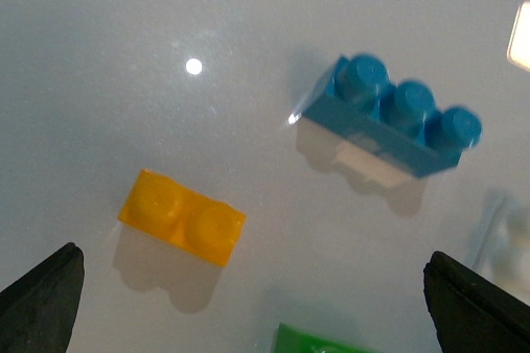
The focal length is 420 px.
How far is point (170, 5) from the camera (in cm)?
29.6
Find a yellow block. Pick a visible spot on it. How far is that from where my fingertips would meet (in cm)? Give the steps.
Where the fingertips would meet: pixel (250, 262), depth ~ 10.2 cm
Yellow block: pixel (164, 209), depth ~ 20.0 cm
Forward = object depth - fingertip depth = 20.0 - 10.2 = 9.8 cm
Right of the fingertips ~ -3.2 cm
Down from the fingertips ~ -0.5 cm
Total distance = sqrt(forward**2 + right**2 + down**2) = sqrt(9.8**2 + (-3.2)**2 + (-0.5)**2) = 10.3 cm
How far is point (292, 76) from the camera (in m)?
0.297
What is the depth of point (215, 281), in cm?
25.3
